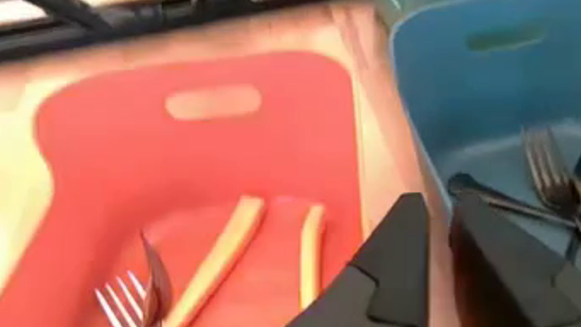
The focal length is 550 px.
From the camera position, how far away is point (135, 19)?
2.086ft

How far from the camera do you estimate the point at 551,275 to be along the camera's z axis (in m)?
0.068

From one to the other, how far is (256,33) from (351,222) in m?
0.318

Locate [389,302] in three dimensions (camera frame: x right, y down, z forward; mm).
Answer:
(12, 16, 65)

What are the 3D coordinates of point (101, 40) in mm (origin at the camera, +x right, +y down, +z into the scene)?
(-205, -138, 643)

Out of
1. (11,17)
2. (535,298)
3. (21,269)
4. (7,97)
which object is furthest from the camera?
(11,17)

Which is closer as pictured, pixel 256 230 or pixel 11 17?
pixel 256 230

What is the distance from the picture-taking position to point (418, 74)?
0.351m

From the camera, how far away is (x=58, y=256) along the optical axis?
1.081ft

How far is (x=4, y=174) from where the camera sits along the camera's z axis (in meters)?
0.496

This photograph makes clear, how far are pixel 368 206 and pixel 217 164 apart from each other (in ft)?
0.349

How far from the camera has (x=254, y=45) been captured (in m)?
0.591

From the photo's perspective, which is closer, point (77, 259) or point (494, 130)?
point (77, 259)

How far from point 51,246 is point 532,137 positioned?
32.0 cm

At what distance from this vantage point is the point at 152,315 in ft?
1.121

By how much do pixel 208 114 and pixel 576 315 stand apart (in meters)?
0.322

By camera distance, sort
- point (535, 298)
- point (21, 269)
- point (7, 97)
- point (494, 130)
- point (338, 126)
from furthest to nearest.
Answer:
point (7, 97) → point (494, 130) → point (338, 126) → point (21, 269) → point (535, 298)

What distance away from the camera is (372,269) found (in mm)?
74

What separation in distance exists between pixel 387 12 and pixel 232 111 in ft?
0.728

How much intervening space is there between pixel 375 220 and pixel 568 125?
6.45 inches

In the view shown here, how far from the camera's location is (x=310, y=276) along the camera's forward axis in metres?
0.340

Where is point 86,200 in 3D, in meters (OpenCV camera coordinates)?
(-0.120, 0.021, 0.358)
